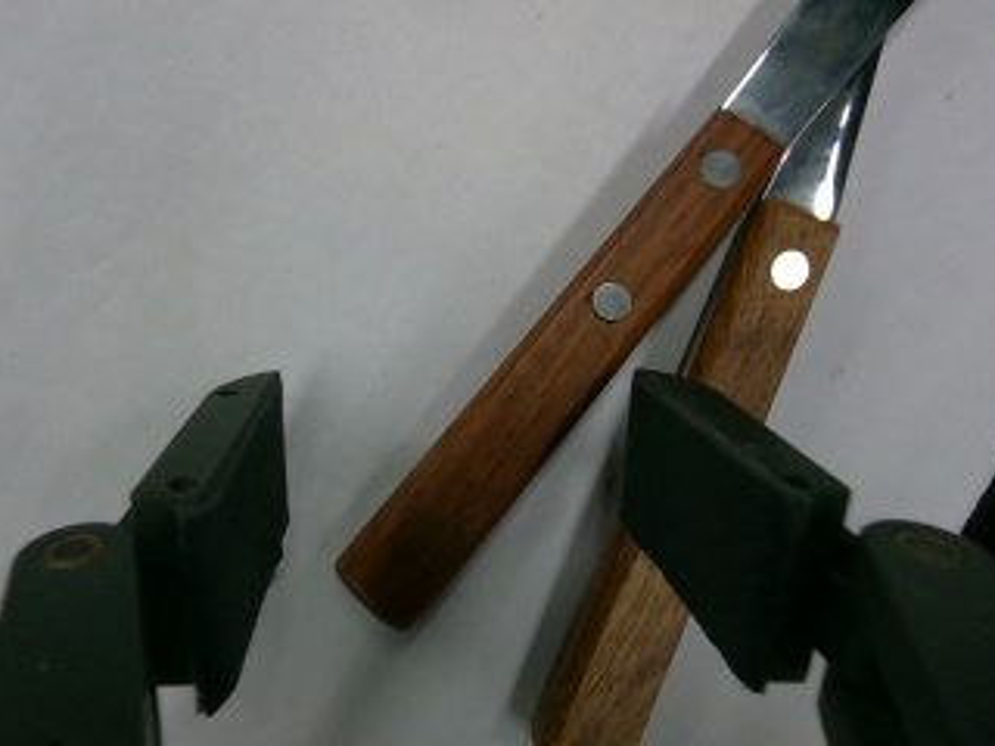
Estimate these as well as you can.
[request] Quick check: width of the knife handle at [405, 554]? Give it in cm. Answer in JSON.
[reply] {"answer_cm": 1.4}
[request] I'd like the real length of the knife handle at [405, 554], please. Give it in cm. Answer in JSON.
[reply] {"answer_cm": 9.8}
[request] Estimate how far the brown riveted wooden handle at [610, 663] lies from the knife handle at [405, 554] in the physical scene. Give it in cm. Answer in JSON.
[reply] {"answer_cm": 3.8}
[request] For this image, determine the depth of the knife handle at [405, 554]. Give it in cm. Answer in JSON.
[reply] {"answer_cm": 10.8}
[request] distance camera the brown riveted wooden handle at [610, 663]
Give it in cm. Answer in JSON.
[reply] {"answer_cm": 11.0}
